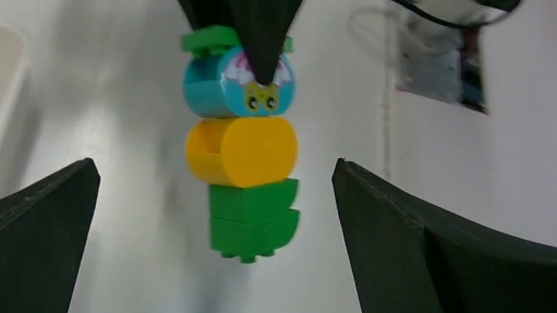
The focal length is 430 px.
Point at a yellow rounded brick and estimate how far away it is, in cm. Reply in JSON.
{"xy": [244, 152], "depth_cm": 23.2}
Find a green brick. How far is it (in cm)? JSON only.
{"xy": [258, 203], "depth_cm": 23.7}
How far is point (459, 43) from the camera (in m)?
0.482
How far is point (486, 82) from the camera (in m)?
0.488
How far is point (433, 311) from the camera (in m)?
0.079
